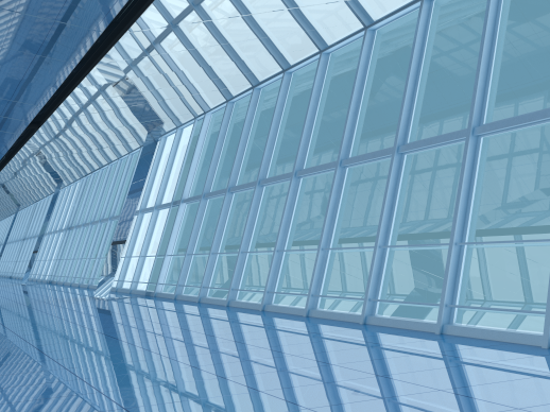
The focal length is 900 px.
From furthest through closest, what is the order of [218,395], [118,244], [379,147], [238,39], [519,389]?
[379,147] > [118,244] > [238,39] > [218,395] > [519,389]

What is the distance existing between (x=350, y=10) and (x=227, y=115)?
998 cm

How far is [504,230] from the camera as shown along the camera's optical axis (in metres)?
40.6

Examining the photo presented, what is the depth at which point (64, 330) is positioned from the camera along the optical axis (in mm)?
14764

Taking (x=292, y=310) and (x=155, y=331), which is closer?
(x=155, y=331)

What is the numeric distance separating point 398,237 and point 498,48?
1247 centimetres

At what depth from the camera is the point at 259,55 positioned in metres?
15.6

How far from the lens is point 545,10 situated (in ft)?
149

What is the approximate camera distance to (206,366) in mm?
9209

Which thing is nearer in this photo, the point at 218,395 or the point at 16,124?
the point at 218,395

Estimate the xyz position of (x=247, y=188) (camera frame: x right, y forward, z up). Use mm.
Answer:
(-553, 19300, 387)

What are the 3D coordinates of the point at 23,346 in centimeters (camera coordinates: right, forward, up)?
(-311, 1256, -163)

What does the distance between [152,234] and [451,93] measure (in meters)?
20.3

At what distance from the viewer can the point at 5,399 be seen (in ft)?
26.2

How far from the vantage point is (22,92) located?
1541 cm

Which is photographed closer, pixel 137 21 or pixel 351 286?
pixel 137 21

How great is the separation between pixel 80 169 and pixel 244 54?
75.1 ft

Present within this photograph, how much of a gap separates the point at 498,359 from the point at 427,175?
3017cm

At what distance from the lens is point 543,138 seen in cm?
4317

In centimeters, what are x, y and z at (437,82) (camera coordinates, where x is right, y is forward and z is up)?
(728, 4031, 534)

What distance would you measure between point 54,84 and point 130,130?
33.2ft

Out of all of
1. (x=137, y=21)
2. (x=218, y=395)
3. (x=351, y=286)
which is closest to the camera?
(x=218, y=395)

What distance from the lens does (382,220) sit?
12734mm
